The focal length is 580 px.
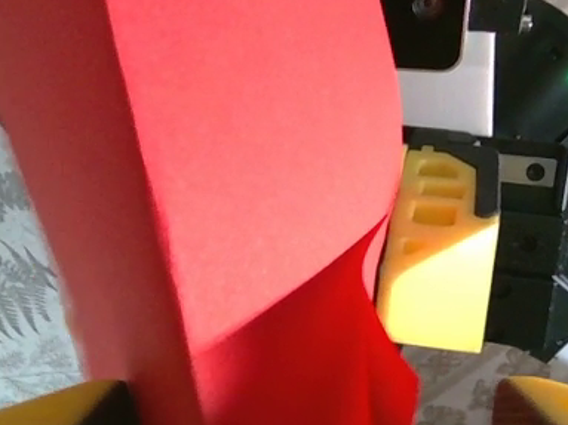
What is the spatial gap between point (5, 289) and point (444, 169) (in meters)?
0.51

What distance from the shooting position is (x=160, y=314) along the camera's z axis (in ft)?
0.25

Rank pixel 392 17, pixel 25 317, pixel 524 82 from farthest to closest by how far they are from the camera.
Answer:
pixel 25 317 → pixel 524 82 → pixel 392 17

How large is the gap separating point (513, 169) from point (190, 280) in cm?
15.0

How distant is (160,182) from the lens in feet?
0.23

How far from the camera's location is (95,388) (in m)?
0.09

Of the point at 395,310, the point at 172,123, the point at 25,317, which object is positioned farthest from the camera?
the point at 25,317

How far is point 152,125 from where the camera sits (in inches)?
2.78

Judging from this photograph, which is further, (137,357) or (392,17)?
(392,17)

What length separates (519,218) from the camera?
0.19 m

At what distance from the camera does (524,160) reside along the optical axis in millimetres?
191

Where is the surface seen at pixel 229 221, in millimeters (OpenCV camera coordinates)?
(-7, 1, 80)

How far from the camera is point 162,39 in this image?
72 millimetres

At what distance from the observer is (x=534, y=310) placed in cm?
18.7

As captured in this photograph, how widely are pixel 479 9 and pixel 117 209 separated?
0.461ft

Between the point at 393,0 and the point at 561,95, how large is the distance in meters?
0.11

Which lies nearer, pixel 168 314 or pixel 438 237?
pixel 168 314

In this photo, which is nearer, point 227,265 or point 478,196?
point 227,265

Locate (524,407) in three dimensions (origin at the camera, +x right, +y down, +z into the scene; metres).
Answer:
(0.033, 0.027, 0.080)

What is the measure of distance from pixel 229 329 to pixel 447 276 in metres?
0.07

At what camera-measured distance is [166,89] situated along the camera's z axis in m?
0.07

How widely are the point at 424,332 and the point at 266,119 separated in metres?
0.07

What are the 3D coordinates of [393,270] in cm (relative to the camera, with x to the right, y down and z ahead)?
(2.3, 1.2, 12.3)
